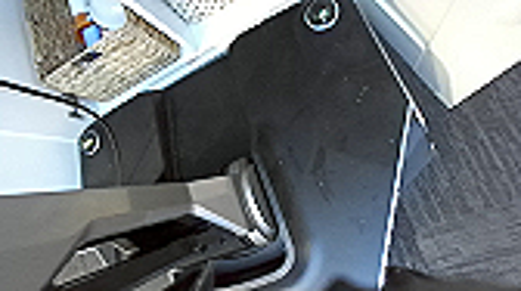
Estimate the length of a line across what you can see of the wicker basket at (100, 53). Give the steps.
Physical size ~ 35.3 cm
Endpoints: (32, 43), (167, 63)
Apparent size = sqrt((167 - 32)**2 + (63 - 43)**2) = 136 px
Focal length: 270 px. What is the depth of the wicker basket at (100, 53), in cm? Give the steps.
Depth = focal length * physical size / apparent size = 270 * 35.3 / 136 = 70.1 cm
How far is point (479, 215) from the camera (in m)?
0.567
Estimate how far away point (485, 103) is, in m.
0.578
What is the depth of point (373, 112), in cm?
38.7
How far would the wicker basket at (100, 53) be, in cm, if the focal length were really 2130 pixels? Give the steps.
Depth = focal length * physical size / apparent size = 2130 * 35.3 / 136 = 552.9 cm
